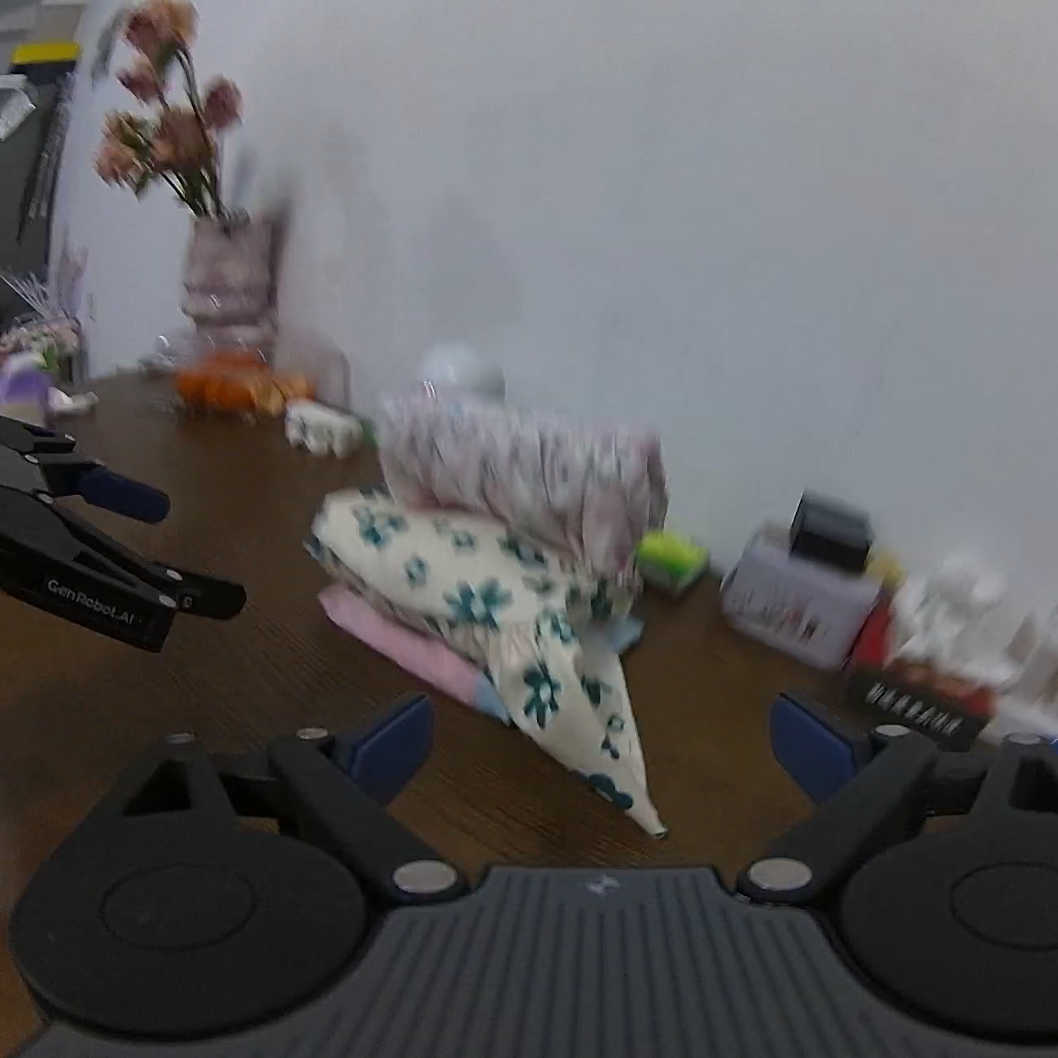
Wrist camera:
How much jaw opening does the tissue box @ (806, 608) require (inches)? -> Approx. 2.6 inches.
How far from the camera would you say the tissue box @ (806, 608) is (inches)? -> Approx. 16.0 inches.
